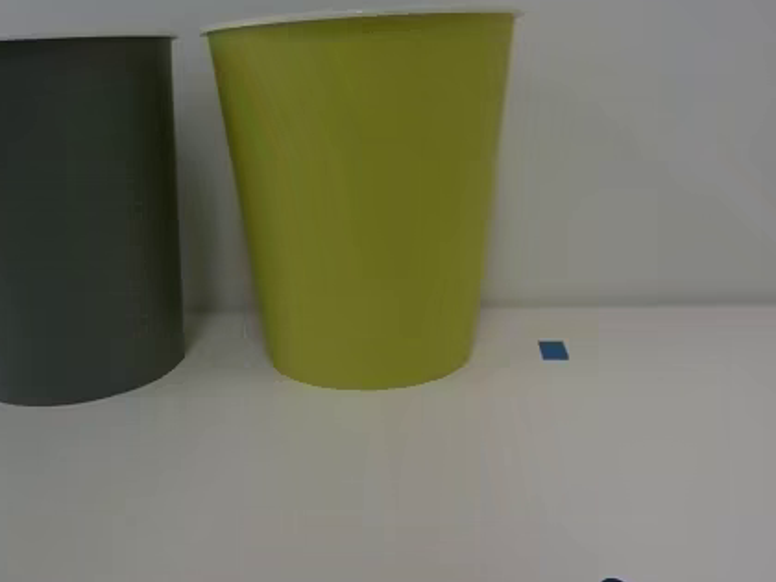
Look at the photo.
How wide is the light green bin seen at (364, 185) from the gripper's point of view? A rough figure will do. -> 7in or so.
